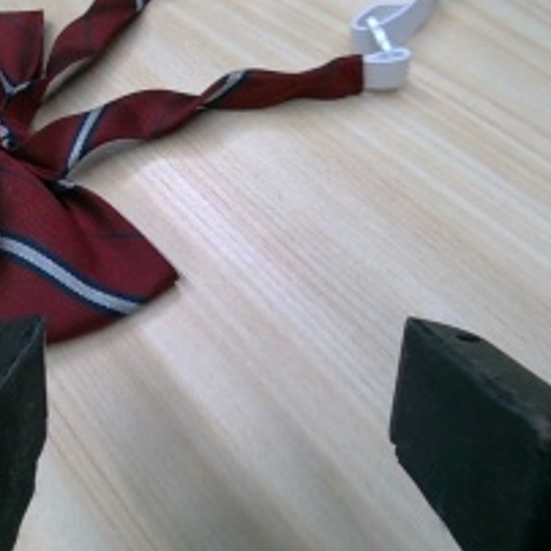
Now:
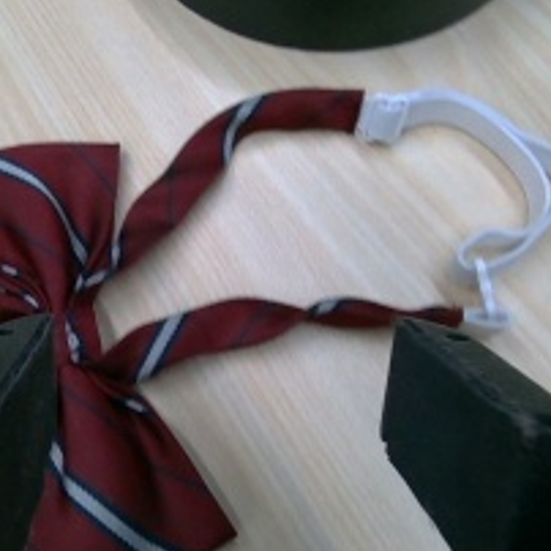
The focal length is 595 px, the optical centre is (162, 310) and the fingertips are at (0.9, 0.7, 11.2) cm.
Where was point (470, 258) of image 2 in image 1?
[363, 22]
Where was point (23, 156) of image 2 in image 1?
out of view
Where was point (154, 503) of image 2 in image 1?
[95, 261]
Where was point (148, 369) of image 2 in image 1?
[77, 153]
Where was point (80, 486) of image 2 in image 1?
[21, 243]
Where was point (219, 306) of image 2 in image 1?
[135, 96]
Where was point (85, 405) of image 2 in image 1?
[19, 177]
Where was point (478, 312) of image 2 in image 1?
[377, 55]
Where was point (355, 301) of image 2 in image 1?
[261, 71]
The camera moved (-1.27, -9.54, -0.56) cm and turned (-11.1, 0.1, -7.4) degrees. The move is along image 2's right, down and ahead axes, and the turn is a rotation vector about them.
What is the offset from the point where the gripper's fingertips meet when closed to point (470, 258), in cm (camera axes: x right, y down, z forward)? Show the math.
Match in image 1: (363, 22)
Lens distortion: small
Without the rotation = (363, 22) rotated by (11.1, -0.1, 7.4) degrees = (434, -103)
Shift in y = -103 - 258 = -361 px
Pixels from centre = -103 - 310 = -413 px
Depth = (focal length * move down - pixels from centre * move ahead) / shift = (595 * (-9.54) - (-413) * (-0.56)) / (-361) = (-5676.3 - 231.28) / (-361) = -5907.58 / (-361) = 16.4 cm
Right of the camera = (x - centre x) * depth / focal length = (470 - 162) * 16.4 / 595 = 8.5 cm
Down from the camera = (y - centre y) * depth / focal length = (258 - 310) * 16.4 / 595 = -1.4 cm
Offset = (right, down, depth) - fingertips = (8.5, -1.4, 16.4) - (0.9, 0.7, 11.2) = (7.6, -2.1, 5.2) cm
If I closed now, would that point be between the fingertips? no
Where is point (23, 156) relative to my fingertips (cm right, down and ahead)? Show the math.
Match in image 1: out of view, so can't triangulate
Depth ~ 18.2 cm
Right of the camera = (x - centre x) * depth / focal length = (23 - 162) * 18.2 / 595 = -4.3 cm
Down from the camera = (y - centre y) * depth / focal length = (156 - 310) * 18.2 / 595 = -4.7 cm
Offset = (right, down, depth) - fingertips = (-4.3, -4.7, 18.2) - (0.9, 0.7, 11.2) = (-5.2, -5.4, 7.0) cm
If I closed now, would that point be between the fingertips? no
